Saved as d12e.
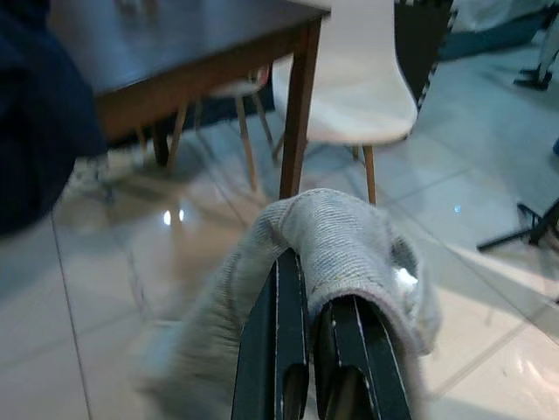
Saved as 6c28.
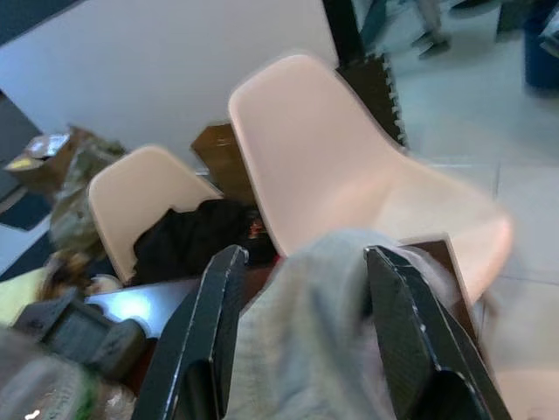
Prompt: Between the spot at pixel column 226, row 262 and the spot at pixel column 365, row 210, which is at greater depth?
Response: the spot at pixel column 365, row 210

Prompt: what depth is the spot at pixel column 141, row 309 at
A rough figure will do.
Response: ~463 millimetres

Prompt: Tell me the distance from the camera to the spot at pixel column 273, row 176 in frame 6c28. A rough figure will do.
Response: ~798 millimetres

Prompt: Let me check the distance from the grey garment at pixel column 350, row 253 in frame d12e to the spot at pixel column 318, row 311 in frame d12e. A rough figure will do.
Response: ~18 millimetres

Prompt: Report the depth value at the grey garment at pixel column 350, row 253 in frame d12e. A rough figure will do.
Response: ~88 millimetres

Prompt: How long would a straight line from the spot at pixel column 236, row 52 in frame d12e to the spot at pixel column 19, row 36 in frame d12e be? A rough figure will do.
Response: ~316 millimetres

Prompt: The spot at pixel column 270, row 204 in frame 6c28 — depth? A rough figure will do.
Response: ~804 millimetres

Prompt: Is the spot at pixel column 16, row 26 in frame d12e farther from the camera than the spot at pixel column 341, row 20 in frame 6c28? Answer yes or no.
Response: no

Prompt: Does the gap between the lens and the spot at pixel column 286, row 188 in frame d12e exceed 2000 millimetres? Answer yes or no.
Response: no

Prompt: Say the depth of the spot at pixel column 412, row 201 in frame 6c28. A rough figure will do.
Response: ~856 millimetres

